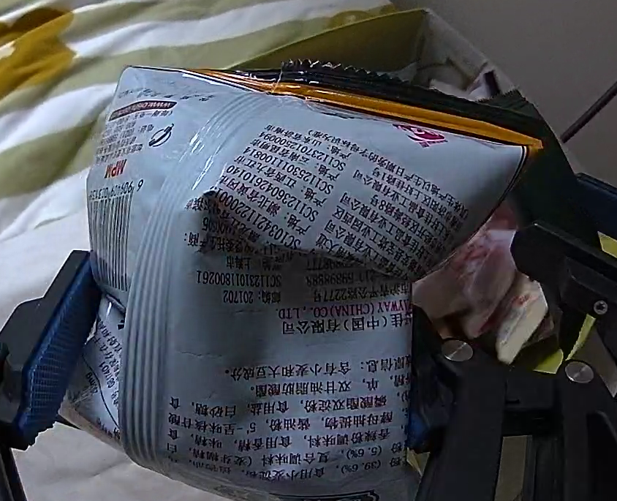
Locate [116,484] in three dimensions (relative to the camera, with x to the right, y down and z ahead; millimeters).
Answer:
(-121, 174, 268)

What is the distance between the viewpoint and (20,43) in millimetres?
557

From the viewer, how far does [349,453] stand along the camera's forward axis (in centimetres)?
8.1

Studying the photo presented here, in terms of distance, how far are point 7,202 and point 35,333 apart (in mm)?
527

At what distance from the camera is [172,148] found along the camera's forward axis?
0.292 ft

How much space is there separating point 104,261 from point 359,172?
5.8 centimetres

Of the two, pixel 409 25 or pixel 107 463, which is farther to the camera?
pixel 409 25

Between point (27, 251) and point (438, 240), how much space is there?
13.43 inches

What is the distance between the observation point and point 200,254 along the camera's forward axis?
7.9cm

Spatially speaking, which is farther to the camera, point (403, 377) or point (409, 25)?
point (409, 25)

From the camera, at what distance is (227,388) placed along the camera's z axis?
0.266 feet

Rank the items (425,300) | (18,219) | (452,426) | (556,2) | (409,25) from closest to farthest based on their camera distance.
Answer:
(452,426) < (425,300) < (409,25) < (18,219) < (556,2)

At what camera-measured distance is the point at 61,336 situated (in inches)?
3.25

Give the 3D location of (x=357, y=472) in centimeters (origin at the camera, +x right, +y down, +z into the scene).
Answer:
(1.1, 4.4, 8.1)

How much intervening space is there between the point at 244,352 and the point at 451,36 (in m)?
0.405

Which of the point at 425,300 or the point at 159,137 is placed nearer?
the point at 159,137

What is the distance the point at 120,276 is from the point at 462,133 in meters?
0.077

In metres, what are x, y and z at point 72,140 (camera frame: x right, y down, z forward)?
(-0.321, -0.142, 0.541)

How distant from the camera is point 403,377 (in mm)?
85

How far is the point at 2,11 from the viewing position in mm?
567

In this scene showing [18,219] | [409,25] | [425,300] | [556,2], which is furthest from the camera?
[556,2]

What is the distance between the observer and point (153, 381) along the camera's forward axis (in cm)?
7.9

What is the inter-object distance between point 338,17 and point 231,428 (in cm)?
88.6
